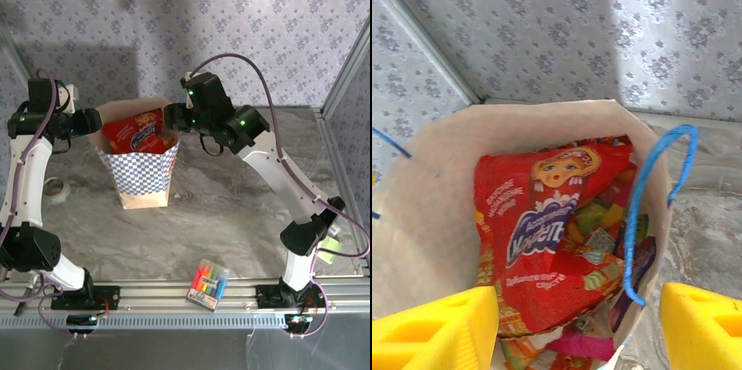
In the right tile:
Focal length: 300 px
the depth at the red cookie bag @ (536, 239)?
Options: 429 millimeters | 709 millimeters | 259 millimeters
259 millimeters

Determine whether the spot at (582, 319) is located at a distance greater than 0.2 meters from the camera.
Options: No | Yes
Yes

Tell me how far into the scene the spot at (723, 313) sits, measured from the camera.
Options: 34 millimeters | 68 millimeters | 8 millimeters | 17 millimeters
68 millimeters

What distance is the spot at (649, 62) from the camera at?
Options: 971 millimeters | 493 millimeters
493 millimeters

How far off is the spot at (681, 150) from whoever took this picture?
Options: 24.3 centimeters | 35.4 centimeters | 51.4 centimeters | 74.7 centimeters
51.4 centimeters

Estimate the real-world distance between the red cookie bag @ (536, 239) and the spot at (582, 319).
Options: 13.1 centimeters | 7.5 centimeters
13.1 centimeters

